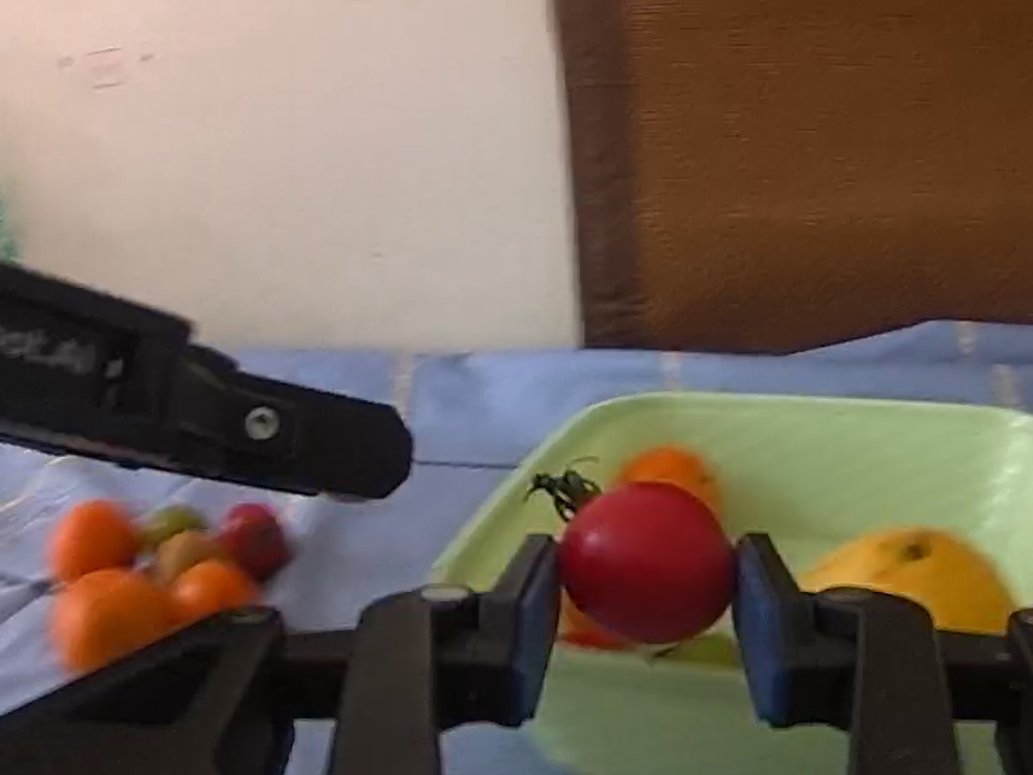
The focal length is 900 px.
The breadth of the red tomato at pixel column 645, row 557 is about 2.5 cm.
Looking at the light green basket and the red tomato at pixel column 645, row 557, what sits nearer the lens is the red tomato.
